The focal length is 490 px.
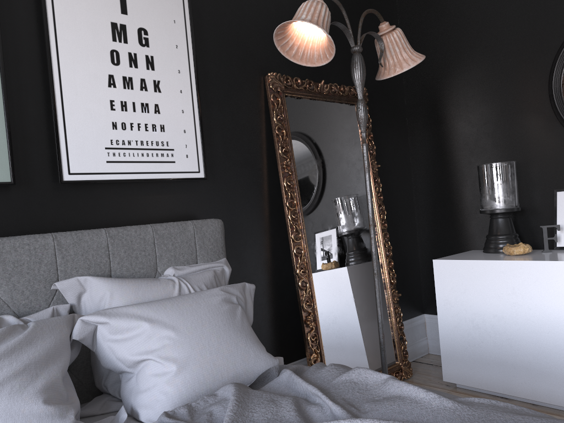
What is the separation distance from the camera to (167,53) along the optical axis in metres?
2.61

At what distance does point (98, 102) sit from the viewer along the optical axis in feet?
7.70

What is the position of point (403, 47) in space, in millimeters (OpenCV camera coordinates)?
(715, -1021, 2863)

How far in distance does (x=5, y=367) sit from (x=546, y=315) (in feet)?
8.92

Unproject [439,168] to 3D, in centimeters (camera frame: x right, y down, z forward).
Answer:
(128, -43, 397)

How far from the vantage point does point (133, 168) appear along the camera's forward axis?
245 centimetres

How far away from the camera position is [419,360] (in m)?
3.97

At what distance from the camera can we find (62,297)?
6.82 ft

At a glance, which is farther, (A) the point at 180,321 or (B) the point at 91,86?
(B) the point at 91,86

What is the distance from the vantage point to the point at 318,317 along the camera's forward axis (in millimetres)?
3086

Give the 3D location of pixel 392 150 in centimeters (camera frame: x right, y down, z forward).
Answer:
(91, -58, 400)

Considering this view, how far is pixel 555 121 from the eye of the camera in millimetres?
3304

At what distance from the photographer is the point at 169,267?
2.41 meters

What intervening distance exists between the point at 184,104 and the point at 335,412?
1851 millimetres

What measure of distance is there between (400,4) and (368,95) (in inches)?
37.4

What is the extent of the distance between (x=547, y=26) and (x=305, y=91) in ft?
5.53

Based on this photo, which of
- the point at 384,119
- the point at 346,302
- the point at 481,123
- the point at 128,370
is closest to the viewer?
the point at 128,370

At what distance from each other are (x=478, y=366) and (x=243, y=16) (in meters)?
2.68

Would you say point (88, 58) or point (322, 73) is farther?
point (322, 73)

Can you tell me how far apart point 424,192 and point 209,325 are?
272 cm

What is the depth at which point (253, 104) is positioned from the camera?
3.05 m

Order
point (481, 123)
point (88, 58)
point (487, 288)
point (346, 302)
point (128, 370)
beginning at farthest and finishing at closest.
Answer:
point (481, 123) → point (346, 302) → point (487, 288) → point (88, 58) → point (128, 370)

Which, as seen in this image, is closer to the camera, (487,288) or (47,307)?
(47,307)
